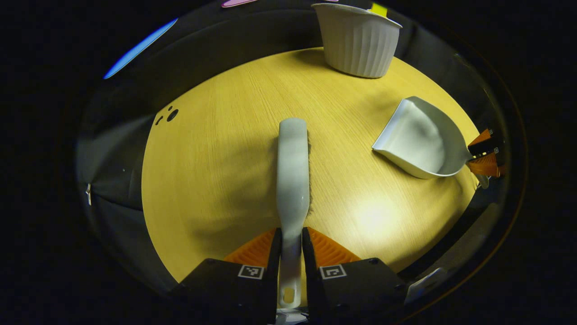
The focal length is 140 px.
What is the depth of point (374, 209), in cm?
16.9
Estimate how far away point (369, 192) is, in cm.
17.9
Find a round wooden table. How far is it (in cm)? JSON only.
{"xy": [216, 158], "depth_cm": 23.8}
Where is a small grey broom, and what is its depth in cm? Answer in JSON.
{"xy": [293, 158], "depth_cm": 14.4}
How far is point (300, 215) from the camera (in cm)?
12.5
